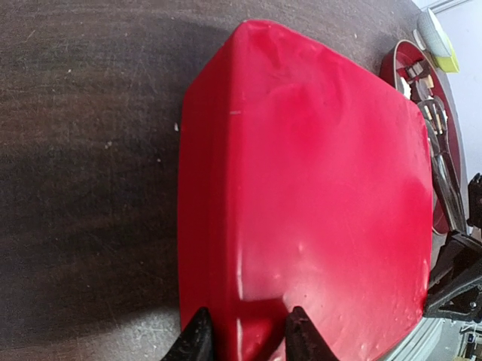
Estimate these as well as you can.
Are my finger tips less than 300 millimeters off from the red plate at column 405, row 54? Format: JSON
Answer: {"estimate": false}
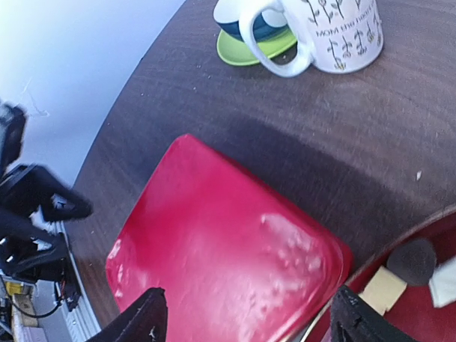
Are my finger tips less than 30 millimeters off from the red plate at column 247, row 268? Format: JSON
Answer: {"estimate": false}
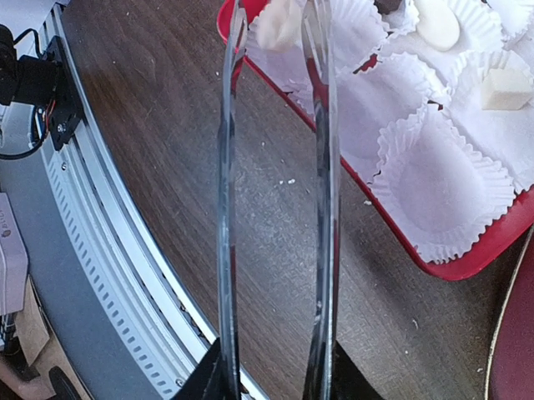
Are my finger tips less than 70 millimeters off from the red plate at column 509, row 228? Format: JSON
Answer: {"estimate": false}
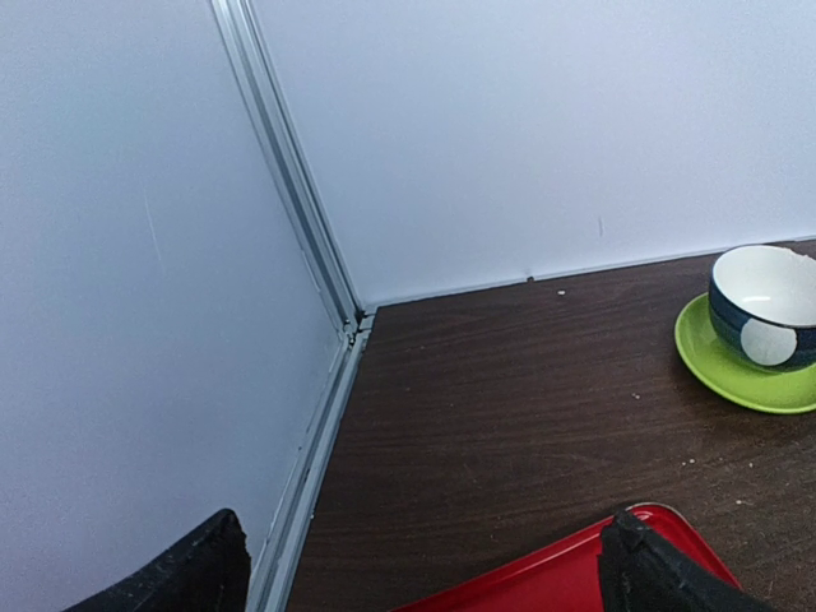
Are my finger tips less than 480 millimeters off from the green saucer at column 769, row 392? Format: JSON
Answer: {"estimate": true}
